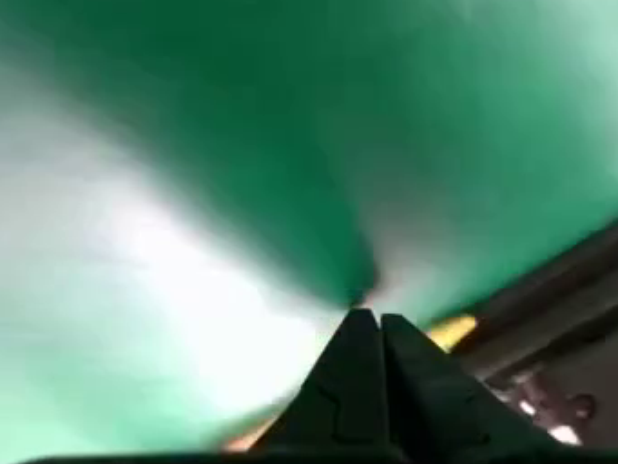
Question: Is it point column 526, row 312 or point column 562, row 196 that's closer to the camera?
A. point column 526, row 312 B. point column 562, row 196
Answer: B

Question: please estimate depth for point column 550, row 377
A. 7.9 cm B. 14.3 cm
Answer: B

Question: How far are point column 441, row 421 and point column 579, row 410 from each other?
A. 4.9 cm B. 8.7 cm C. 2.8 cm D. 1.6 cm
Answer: B

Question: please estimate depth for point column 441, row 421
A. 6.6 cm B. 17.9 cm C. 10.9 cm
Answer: A

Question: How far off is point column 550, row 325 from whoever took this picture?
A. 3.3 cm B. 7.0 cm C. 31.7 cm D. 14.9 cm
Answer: D

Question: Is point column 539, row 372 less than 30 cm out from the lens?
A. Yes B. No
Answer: A

